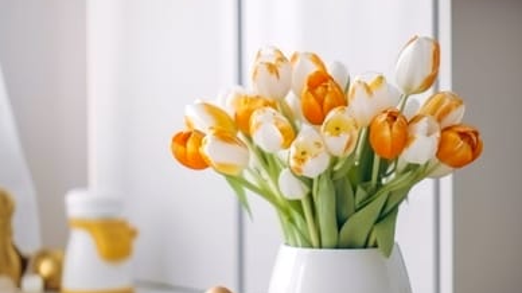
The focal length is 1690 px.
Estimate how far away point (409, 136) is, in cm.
179.9
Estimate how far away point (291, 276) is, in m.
1.87
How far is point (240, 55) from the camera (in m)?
2.42
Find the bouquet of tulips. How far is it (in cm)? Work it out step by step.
Position in the image: (330, 141)
Endpoints: (171, 149), (480, 139)
Apparent span = √((480 - 171)² + (149 - 139)²) = 309 px
Real span ≈ 33.7 cm
Depth = focal length × real span / apparent span = 1690 × 33.7 / 309 = 184.3 cm
